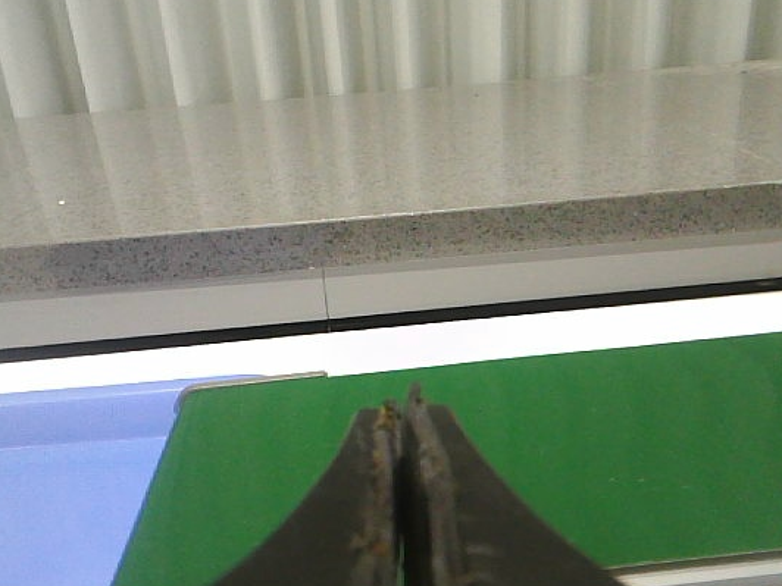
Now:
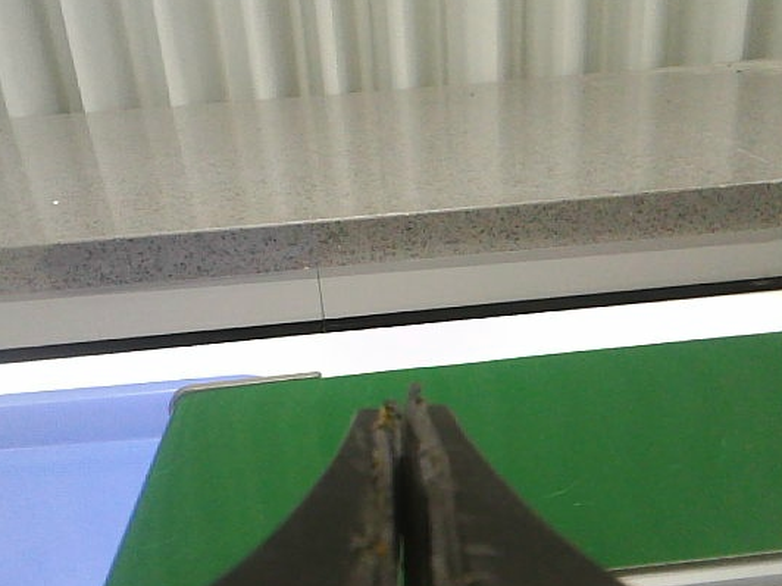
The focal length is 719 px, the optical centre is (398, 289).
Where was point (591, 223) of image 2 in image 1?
[595, 224]
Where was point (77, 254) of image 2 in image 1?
[83, 254]
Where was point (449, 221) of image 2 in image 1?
[453, 221]
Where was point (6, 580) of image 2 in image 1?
[13, 578]
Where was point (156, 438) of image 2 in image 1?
[162, 436]
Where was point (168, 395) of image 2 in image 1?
[174, 394]
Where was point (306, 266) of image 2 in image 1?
[311, 266]
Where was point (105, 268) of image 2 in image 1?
[110, 267]
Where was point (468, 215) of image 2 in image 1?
[472, 215]
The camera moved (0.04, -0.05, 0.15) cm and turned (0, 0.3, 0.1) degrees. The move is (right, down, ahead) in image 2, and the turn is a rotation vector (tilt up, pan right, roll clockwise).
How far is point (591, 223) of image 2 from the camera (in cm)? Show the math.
In image 1: (595, 224)
Lens distortion: small
Corrected for the turn = (595, 224) rotated by (0, -0.3, -0.1) degrees = (591, 224)
Shift in y = 224 - 223 = 1 px, too small to triangulate
Depth by eye ≈ 55.4 cm
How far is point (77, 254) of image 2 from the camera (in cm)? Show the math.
In image 1: (83, 254)
Lens distortion: small
Corrected for the turn = (83, 254) rotated by (0, -0.3, -0.1) degrees = (78, 254)
Shift in x = 78 - 77 = 1 px, too small to triangulate
Depth by eye ≈ 53.4 cm
